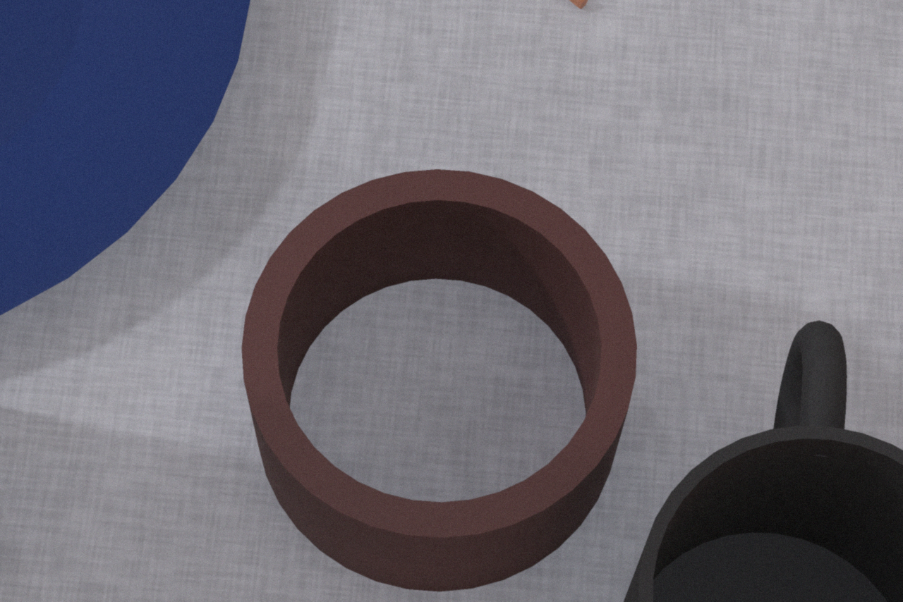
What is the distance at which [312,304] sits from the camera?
507 mm

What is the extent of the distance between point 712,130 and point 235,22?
13.2 centimetres

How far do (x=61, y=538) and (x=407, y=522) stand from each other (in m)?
0.099

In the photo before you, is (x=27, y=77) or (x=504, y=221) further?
(x=27, y=77)

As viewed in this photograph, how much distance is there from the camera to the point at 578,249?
1.593 feet

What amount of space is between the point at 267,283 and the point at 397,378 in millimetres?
57

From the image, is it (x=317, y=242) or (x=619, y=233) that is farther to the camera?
(x=619, y=233)

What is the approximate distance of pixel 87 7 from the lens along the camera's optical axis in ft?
1.834

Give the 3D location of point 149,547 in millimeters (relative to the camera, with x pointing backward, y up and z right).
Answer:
(-505, -61, -75)

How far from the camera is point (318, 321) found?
1.705 ft

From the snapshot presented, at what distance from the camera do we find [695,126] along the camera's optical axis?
55.3 centimetres

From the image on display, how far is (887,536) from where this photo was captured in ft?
1.549

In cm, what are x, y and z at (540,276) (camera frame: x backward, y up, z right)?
(-50.8, 0.6, 2.2)

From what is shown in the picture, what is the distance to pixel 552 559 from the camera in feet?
1.658

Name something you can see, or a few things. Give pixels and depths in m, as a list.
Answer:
- mug [786,504]: 0.482 m

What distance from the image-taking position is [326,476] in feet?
1.517

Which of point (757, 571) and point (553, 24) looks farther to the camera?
point (553, 24)

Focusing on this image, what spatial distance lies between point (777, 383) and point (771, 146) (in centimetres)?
6.9
